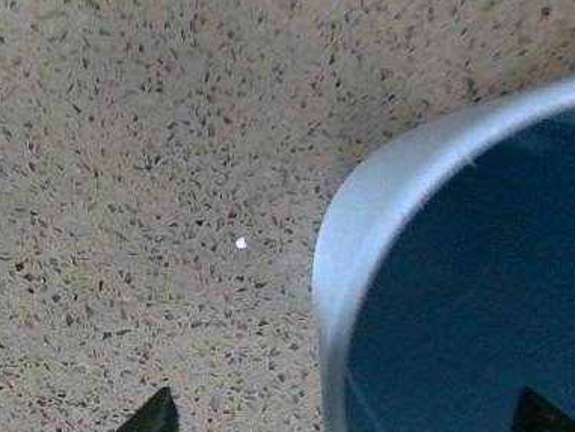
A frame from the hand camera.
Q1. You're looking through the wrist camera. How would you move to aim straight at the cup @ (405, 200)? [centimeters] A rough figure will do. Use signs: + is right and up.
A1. [1, 4]

